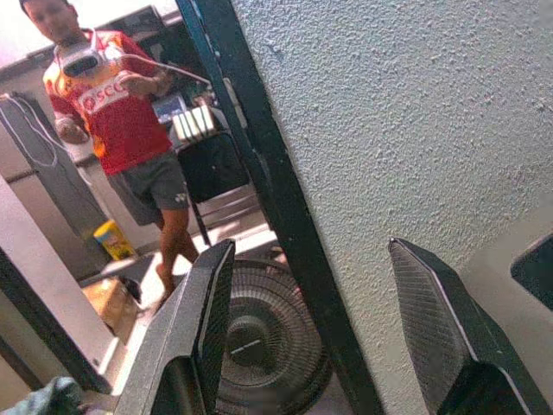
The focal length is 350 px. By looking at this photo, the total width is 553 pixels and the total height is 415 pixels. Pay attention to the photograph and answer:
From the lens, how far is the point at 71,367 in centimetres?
112.2

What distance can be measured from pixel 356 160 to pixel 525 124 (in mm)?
148

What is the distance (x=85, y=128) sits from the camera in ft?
4.35

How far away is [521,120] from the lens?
0.29 metres

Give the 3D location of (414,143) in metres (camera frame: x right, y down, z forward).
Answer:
(0.113, -0.049, 0.288)

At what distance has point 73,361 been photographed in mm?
1127

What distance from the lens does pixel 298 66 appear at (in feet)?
0.85

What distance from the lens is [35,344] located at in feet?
3.45

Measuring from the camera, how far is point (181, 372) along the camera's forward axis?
0.07 metres

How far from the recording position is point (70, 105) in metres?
1.29

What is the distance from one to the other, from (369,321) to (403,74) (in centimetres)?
22.7

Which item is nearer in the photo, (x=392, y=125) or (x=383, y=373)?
(x=392, y=125)

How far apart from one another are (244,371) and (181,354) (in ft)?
2.07

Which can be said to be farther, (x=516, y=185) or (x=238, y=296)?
(x=238, y=296)

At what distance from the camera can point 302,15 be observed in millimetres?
247

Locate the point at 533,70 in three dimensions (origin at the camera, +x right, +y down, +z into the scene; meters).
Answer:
(0.204, -0.106, 0.279)

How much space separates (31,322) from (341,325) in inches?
43.35

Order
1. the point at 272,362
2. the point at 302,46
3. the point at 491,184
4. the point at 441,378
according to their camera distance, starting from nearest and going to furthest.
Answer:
the point at 441,378
the point at 302,46
the point at 491,184
the point at 272,362

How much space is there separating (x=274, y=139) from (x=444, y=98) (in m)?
0.14

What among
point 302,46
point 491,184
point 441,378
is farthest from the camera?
point 491,184

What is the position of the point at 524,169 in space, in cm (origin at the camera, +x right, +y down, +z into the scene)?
(21.7, -3.0, 30.7)

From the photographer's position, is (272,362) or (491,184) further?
(272,362)

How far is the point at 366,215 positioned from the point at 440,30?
0.501 feet
